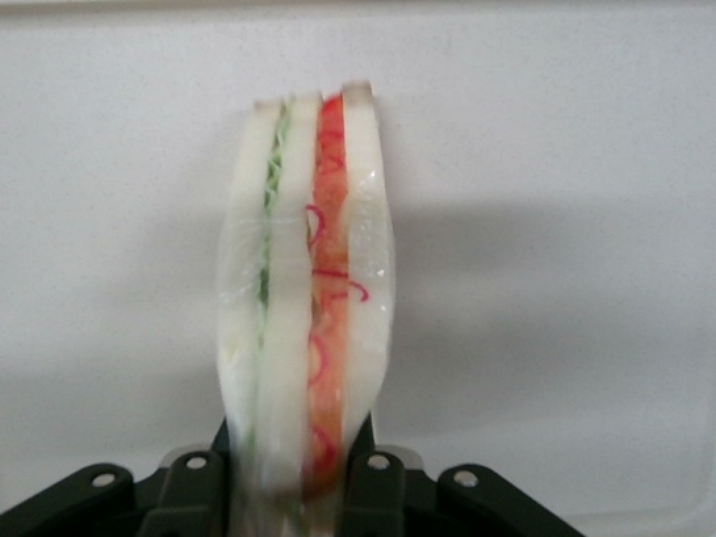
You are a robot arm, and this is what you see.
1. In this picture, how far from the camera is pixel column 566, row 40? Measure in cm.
20.6 centimeters
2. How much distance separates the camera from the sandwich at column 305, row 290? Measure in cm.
13.4 centimeters
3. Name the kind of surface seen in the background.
A plain, off-white, tray-like surface.
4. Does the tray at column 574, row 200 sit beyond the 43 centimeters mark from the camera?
no
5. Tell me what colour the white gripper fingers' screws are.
Silver, but the gripper is black.
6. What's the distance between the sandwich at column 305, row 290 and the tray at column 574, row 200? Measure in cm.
14.5 centimeters
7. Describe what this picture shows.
A black gripper holds a plastic-wrapped white-bread sandwich with green and red-orange fillings above a pale surface.
